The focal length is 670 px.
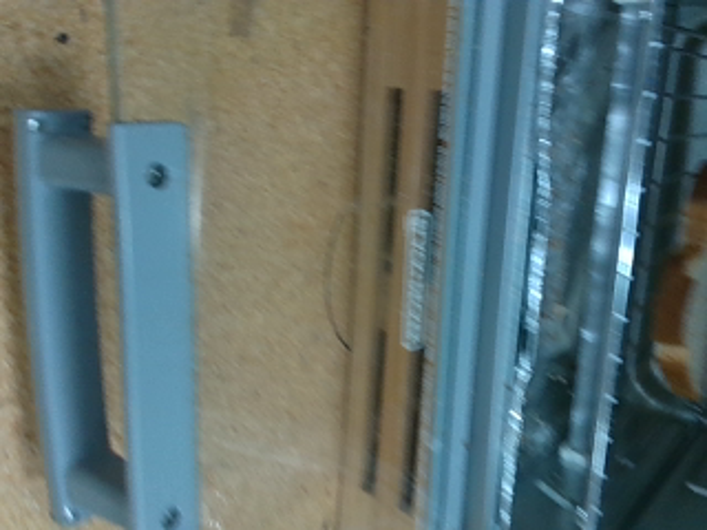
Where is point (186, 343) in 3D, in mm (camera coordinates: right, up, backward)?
(-52, -24, -198)

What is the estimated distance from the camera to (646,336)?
334 mm

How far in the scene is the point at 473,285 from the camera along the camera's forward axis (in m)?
0.311

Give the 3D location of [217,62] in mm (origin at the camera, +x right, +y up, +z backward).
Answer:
(-57, 77, -263)

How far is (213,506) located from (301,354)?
0.261ft

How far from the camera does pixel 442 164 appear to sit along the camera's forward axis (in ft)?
0.949

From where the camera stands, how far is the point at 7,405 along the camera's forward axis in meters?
0.225

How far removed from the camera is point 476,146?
0.961 ft

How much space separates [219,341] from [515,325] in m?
0.135

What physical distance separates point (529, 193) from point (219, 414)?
169 mm

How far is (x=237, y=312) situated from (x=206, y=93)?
0.094 m

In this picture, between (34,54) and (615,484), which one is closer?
(34,54)

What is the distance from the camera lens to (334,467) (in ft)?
1.230

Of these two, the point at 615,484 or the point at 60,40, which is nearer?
the point at 60,40

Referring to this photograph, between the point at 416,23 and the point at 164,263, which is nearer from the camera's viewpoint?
the point at 164,263

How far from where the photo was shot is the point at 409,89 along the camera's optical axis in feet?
1.036

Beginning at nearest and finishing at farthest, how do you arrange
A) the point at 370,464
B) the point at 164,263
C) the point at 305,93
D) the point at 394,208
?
the point at 164,263
the point at 305,93
the point at 394,208
the point at 370,464

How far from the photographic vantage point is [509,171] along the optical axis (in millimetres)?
297

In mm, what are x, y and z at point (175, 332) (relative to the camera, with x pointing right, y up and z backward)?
(-54, -20, -194)

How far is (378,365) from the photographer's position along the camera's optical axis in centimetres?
35.2

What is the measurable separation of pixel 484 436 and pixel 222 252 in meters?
0.155

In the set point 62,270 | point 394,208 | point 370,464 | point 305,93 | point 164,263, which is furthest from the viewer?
point 370,464

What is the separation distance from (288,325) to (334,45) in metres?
0.132
